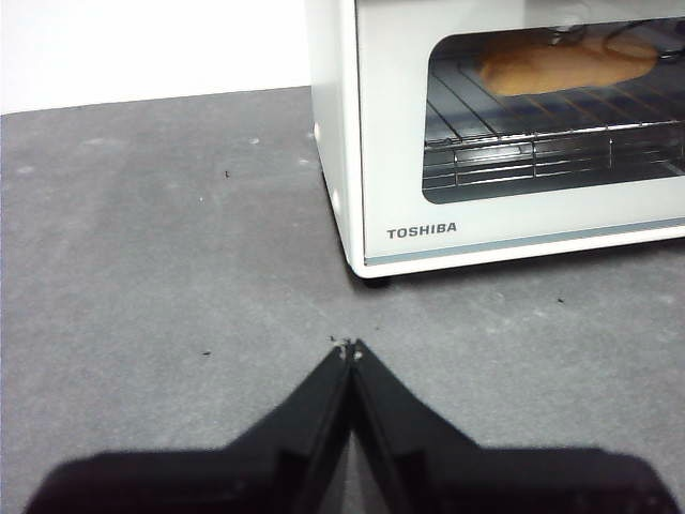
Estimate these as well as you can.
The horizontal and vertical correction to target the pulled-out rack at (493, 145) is 7.9 cm to the right and 3.5 cm up.
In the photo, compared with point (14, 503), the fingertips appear higher.
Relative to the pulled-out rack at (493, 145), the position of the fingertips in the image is lower.
